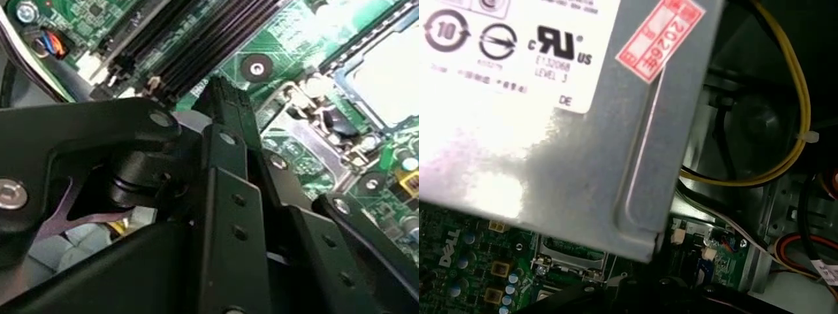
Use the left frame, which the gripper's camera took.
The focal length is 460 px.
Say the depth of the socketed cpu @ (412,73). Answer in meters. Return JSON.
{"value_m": 0.166}
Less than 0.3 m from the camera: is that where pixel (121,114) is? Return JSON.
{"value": true}
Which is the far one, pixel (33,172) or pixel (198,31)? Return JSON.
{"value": "pixel (198,31)"}
